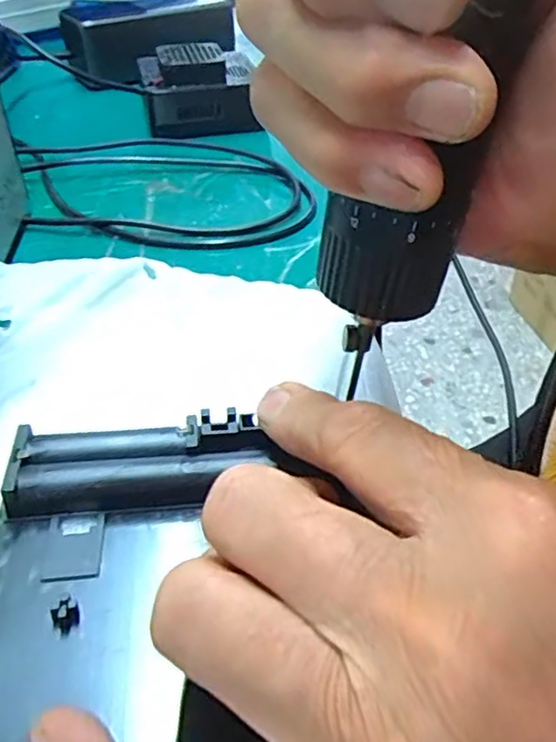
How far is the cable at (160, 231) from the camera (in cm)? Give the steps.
Endpoints: (24, 219), (314, 219)
Physical span ≈ 15.7 cm
Span in the image = 314 - 24 = 290 px
Focal length ≈ 640 px
Depth = focal length × physical span / span in the image = 640 × 15.7 / 290 = 34.6 cm
